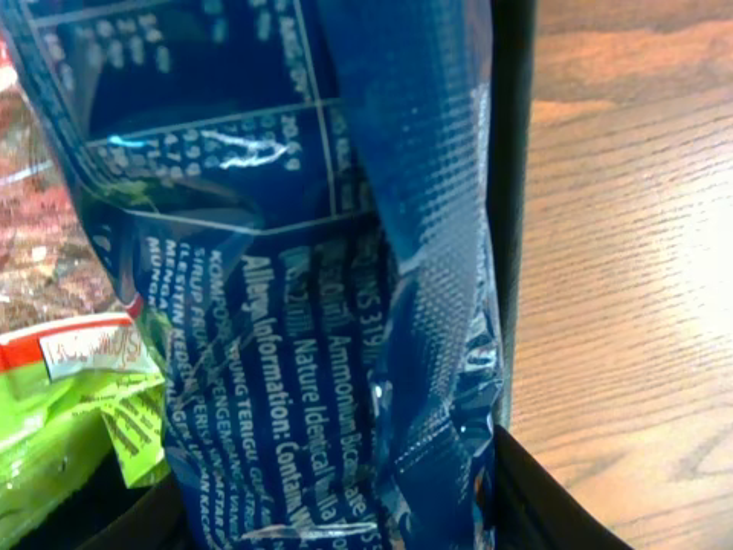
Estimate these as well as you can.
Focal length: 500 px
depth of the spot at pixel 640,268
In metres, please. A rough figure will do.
0.20 m
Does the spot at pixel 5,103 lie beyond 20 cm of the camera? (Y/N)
N
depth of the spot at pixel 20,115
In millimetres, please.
105 mm
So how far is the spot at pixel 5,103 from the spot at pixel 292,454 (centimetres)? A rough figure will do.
10 cm
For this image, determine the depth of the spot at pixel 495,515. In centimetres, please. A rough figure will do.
8 cm
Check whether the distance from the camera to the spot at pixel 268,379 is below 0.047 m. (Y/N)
N
